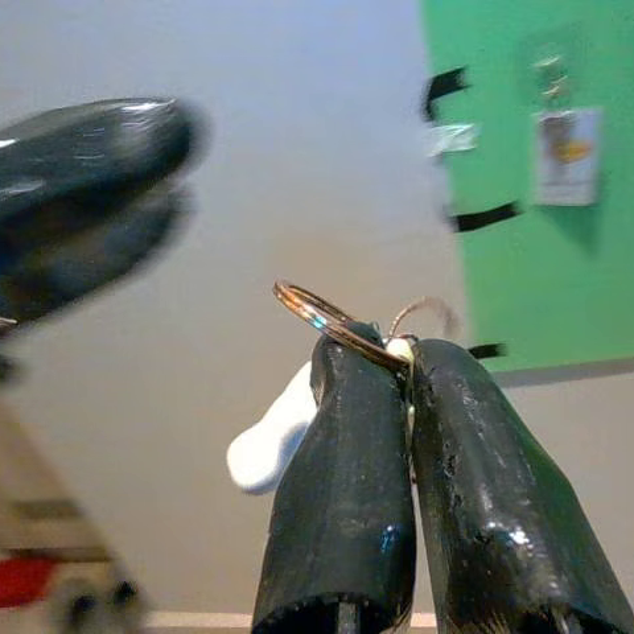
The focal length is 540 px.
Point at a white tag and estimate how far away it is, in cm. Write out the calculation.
Pixel: (567, 138)
Edges: (567, 111), (567, 205)
Apparent span = 205 - 111 = 94 px
Actual span ~ 7.9 cm
Distance = focal length * actual span / apparent span = 540 * 7.9 / 94 = 45.4 cm
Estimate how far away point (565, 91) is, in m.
0.439
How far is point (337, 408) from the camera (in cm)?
7.0
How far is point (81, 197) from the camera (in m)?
0.121
